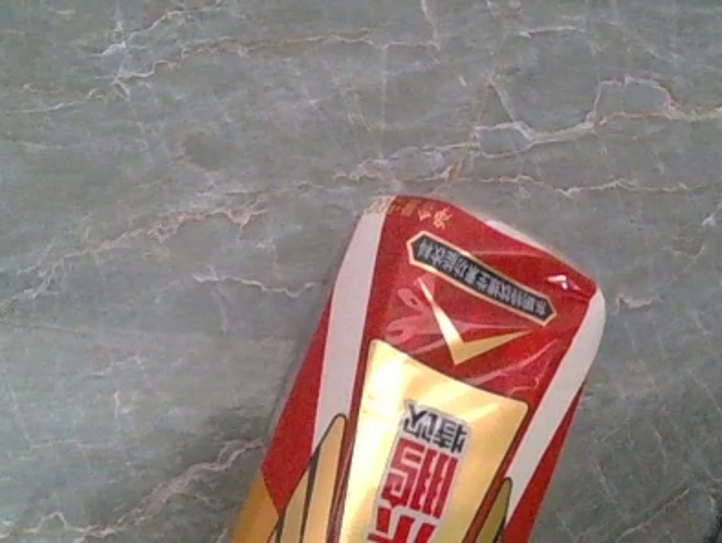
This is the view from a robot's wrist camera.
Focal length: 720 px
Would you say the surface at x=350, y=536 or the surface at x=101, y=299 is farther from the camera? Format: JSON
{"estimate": "surface at x=101, y=299"}
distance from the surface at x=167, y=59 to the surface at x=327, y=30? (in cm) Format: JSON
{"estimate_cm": 5.2}
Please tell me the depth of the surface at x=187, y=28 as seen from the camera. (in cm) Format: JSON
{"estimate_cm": 23.2}
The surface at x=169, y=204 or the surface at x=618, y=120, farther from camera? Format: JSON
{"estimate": "surface at x=618, y=120"}
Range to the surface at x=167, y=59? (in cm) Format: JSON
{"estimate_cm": 22.9}
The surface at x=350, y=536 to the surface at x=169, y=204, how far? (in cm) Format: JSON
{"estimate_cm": 11.9}
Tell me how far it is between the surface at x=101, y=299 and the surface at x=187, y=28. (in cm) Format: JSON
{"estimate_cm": 8.9}
